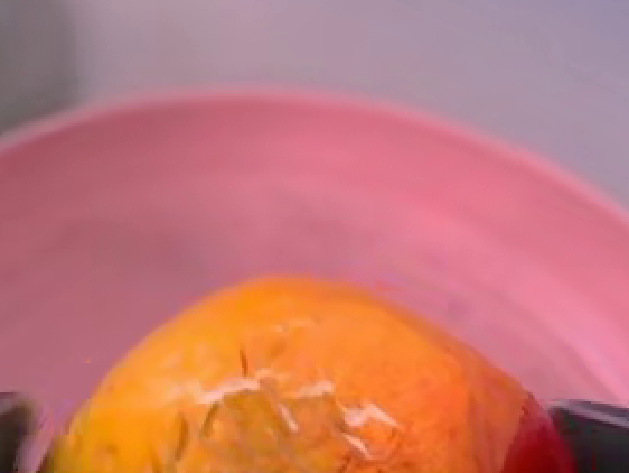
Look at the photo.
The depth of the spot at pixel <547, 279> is 178 millimetres.
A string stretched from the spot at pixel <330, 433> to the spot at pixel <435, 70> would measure 163 millimetres.
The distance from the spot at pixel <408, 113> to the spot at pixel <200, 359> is 108 millimetres.
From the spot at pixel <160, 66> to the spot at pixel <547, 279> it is 103 millimetres.
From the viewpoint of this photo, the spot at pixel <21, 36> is 214 millimetres away.
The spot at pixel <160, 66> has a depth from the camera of 215 millimetres.
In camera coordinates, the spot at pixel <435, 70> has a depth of 230 millimetres.
